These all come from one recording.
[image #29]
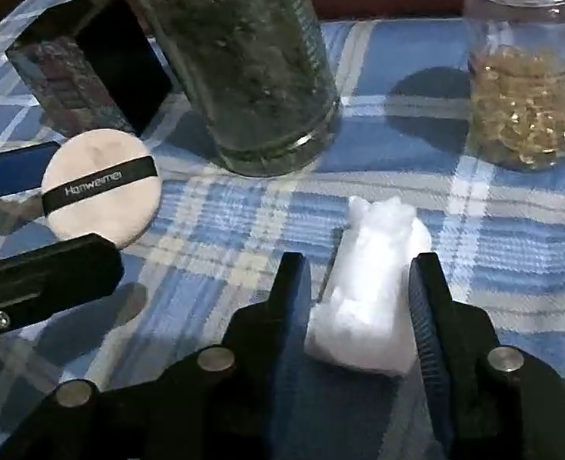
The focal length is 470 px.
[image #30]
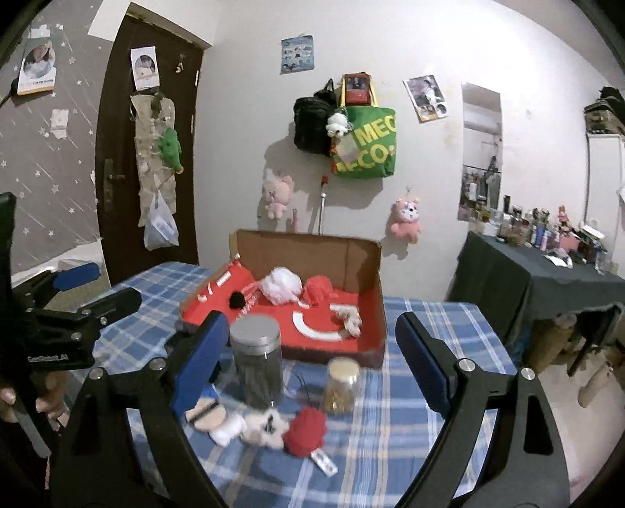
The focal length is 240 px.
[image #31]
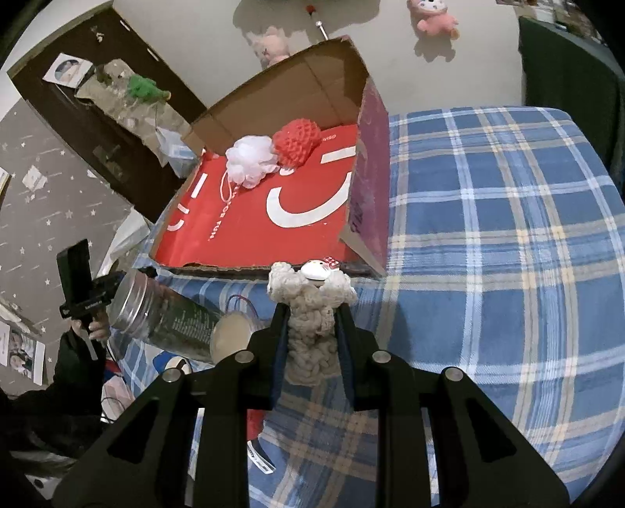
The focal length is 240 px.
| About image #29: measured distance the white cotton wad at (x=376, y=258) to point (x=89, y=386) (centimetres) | 7.9 |
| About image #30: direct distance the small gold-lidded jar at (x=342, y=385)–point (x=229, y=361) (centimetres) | 19.7 |
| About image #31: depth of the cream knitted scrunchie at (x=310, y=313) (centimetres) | 10.9 |
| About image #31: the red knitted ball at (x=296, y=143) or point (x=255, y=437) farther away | red knitted ball at (x=296, y=143) |
